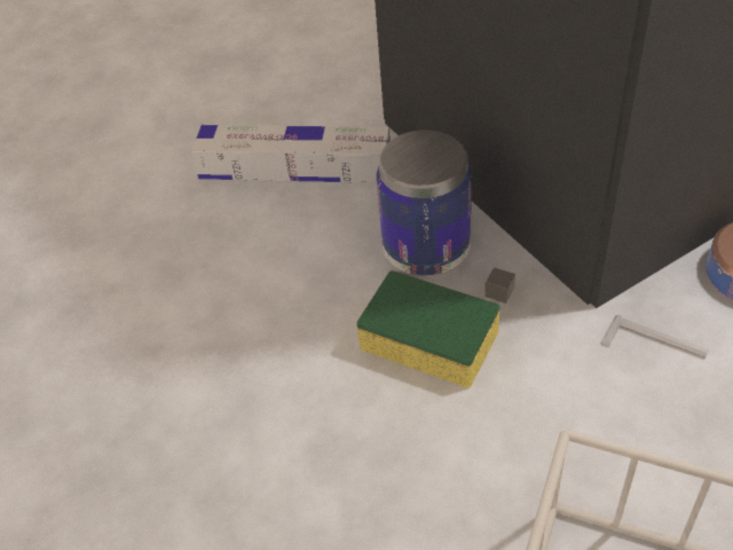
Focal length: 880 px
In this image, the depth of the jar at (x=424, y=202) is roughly 77 cm.
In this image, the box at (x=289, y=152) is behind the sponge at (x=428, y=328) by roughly 17 cm.
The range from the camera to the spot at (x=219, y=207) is 93 cm.
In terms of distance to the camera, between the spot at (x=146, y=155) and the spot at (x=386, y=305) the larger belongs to the spot at (x=146, y=155).
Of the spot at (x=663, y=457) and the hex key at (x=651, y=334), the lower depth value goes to the spot at (x=663, y=457).
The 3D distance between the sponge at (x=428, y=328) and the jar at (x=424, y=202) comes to 11 cm.
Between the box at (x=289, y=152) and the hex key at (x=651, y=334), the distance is 40 cm.
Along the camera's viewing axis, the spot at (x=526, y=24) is 69 cm out.
